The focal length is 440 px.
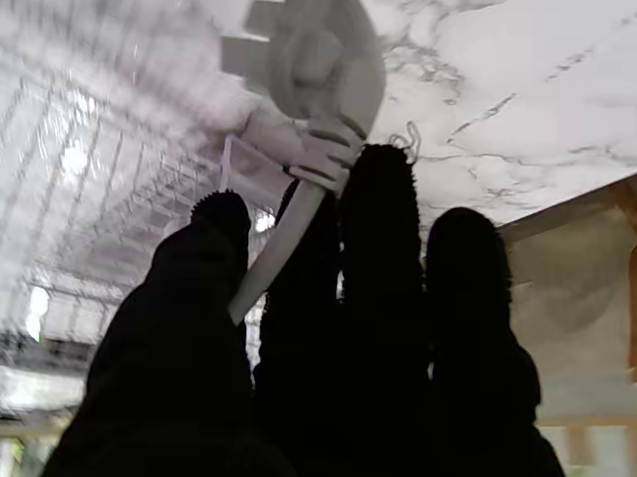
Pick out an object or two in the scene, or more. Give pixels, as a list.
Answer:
- power plug (314, 46)

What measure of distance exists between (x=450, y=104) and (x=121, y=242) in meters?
0.335

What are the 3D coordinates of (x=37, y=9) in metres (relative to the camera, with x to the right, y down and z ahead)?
(-0.134, -0.109, 0.199)

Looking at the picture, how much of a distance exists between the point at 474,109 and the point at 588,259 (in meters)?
0.374

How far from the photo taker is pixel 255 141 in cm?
29.3

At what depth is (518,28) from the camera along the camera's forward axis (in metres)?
0.216

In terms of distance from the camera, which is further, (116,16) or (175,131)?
(175,131)

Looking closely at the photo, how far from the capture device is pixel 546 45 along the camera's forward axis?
22.6cm

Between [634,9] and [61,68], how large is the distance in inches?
11.31

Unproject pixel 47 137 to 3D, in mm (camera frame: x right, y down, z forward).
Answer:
(-181, -68, 281)

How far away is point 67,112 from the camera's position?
10.29 inches

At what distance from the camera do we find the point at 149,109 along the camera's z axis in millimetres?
261

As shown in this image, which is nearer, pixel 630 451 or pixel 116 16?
pixel 116 16

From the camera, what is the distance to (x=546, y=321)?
21.75 inches

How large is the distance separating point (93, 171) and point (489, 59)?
0.275 meters

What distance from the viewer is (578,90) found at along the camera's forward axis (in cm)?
25.5

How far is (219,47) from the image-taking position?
0.729 ft

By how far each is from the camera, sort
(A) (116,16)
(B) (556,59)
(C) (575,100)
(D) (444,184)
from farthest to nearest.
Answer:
(D) (444,184) > (C) (575,100) > (B) (556,59) > (A) (116,16)
